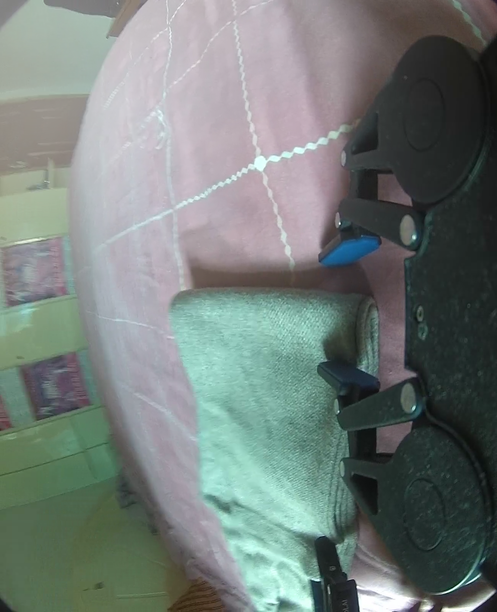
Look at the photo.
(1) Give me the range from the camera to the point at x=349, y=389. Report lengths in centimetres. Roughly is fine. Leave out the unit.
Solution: 10
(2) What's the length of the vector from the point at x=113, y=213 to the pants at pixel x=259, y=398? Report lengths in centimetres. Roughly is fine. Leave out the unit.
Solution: 44
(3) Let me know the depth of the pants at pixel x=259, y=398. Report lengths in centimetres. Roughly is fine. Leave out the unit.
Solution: 21
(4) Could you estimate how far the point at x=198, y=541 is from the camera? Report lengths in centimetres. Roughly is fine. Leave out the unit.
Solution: 59
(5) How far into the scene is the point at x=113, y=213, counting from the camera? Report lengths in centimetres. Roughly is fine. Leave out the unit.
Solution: 46
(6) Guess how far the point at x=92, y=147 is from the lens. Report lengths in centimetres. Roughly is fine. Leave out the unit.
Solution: 52
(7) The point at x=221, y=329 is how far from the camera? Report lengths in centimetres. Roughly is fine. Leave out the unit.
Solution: 22
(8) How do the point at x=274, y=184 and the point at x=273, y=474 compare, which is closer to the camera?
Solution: point at x=274, y=184
